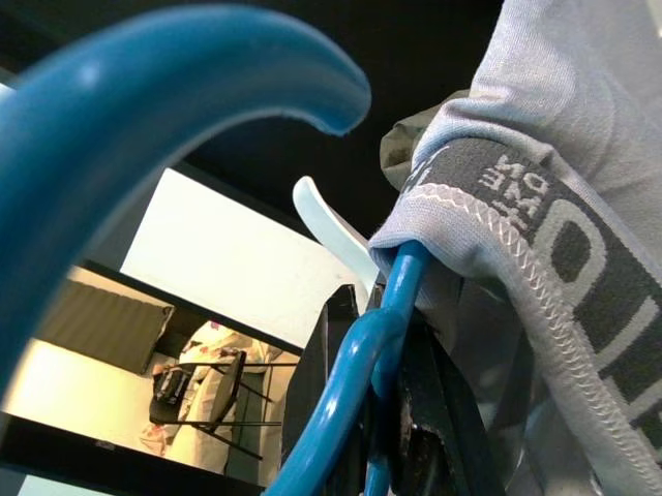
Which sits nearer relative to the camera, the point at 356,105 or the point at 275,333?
the point at 356,105

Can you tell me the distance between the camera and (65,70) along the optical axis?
0.06 metres

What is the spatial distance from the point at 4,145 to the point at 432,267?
7.1cm

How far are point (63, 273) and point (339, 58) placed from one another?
0.185ft

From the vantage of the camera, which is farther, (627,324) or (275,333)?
(275,333)

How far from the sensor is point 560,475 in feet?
0.29

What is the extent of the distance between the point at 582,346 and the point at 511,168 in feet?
0.12

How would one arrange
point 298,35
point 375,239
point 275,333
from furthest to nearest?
point 275,333
point 375,239
point 298,35

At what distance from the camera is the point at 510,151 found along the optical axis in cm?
8.8

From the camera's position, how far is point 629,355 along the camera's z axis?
0.252 feet

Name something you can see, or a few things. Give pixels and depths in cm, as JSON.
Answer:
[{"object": "garment", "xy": [538, 208], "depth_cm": 8.2}]

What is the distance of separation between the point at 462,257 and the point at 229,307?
3.745 feet

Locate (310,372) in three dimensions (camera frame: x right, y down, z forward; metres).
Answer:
(-0.004, 0.024, 0.076)

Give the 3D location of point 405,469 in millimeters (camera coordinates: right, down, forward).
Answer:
(11, 35, 63)

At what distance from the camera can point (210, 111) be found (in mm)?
60

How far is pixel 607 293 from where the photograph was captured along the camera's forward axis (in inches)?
3.13

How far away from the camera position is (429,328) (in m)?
0.08

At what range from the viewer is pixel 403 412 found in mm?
66
